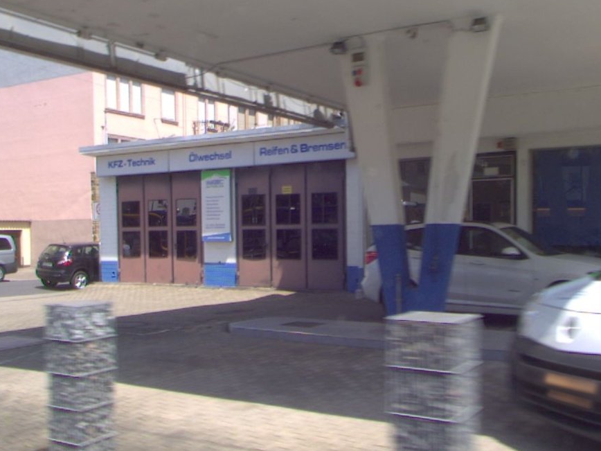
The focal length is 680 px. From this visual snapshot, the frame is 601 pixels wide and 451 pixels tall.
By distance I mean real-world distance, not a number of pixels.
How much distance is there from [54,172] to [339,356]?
111 feet

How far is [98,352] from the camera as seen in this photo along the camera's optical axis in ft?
13.7

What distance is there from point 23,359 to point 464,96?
20.4 feet

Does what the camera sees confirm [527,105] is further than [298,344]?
Yes

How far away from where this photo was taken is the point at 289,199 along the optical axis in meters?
21.6

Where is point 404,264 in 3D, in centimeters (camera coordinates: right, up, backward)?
(139, -51, -900)

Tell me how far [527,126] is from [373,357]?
6990 mm

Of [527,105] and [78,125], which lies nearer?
[527,105]

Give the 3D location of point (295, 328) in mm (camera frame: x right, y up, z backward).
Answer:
(-70, -1393, -9479)

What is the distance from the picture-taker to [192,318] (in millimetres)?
12091

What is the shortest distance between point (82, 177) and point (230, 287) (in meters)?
21.5

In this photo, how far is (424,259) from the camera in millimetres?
10917

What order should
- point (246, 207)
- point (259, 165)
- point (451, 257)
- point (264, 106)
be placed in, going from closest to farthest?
point (451, 257) < point (264, 106) < point (259, 165) < point (246, 207)

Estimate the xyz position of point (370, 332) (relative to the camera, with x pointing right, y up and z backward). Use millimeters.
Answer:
(941, -1376, -9013)

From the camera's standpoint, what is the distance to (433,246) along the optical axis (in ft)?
28.5

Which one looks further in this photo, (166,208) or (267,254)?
(166,208)

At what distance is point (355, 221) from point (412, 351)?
28.4 feet

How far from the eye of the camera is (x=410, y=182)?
17.8 metres

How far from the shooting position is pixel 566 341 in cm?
416

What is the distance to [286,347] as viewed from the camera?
346 inches

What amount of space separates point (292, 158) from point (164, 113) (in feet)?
83.6

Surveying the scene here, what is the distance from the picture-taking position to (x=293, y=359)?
25.7ft

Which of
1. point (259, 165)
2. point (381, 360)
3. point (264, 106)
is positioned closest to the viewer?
point (381, 360)
